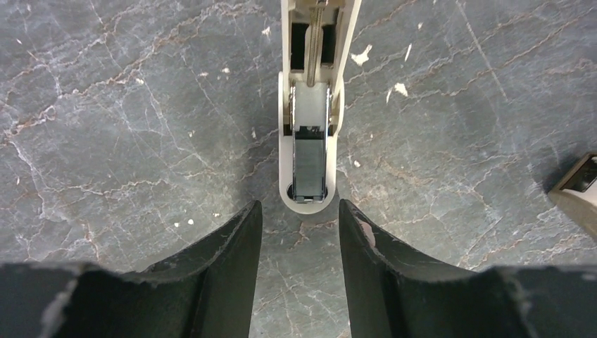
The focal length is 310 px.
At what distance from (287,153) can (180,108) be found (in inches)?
2.20

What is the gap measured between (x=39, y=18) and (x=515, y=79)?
0.740 feet

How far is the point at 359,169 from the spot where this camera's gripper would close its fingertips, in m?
0.04

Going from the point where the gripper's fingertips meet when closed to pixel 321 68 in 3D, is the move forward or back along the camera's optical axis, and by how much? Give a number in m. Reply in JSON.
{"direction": "back", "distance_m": 0.033}

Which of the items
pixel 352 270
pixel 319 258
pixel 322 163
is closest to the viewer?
pixel 352 270

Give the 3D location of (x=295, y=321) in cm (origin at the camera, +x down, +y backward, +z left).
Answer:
(8.4, -16.8, 0.4)

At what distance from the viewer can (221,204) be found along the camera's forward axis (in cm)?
15.4

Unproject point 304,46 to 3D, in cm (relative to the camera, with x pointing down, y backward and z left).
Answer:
(-4.3, -10.5, 0.0)

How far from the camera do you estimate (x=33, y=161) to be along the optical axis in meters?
0.15

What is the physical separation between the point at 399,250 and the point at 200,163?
0.341 ft

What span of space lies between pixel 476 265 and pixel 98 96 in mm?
213

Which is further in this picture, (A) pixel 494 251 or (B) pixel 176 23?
(A) pixel 494 251

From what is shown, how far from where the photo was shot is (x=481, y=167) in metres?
0.16

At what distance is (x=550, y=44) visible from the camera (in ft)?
0.48

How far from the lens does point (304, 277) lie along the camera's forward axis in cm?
16.4

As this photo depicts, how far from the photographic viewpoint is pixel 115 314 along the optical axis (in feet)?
0.12

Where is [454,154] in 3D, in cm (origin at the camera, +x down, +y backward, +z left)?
(-0.8, -15.5, -7.7)

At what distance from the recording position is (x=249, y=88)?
0.476 ft

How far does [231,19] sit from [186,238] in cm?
11.0

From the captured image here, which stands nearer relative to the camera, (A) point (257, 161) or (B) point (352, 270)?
(B) point (352, 270)

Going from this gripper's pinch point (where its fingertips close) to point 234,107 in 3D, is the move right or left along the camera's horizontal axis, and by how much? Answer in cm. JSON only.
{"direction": "left", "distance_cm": 3.1}

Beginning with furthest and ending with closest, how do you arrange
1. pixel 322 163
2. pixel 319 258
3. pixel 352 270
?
pixel 319 258, pixel 322 163, pixel 352 270

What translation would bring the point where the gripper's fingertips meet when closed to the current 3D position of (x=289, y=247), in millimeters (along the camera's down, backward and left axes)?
(22, -11, 5)

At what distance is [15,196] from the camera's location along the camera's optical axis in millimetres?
149

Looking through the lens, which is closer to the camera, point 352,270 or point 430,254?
point 352,270

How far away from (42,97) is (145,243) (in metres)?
0.08

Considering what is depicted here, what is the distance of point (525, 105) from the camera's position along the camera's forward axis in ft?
0.50
